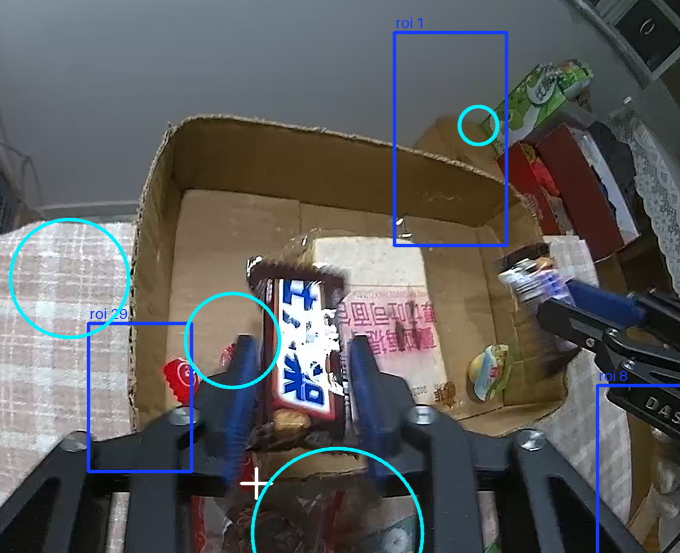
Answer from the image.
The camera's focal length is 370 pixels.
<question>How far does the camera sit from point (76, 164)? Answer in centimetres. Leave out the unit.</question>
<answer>62.0</answer>
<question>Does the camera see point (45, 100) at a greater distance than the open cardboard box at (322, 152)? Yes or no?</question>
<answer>yes</answer>
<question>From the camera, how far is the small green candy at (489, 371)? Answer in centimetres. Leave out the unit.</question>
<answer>23.3</answer>
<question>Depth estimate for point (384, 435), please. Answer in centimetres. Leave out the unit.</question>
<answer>7.8</answer>
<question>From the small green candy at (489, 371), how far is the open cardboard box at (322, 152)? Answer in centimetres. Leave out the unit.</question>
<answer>18.0</answer>
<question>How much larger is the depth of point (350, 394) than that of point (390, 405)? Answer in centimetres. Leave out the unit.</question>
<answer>2.1</answer>
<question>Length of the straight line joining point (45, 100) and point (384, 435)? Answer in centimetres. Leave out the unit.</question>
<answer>71.7</answer>
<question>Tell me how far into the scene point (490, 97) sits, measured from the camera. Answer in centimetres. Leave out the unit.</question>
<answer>74.8</answer>
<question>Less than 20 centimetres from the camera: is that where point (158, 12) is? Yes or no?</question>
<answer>no</answer>
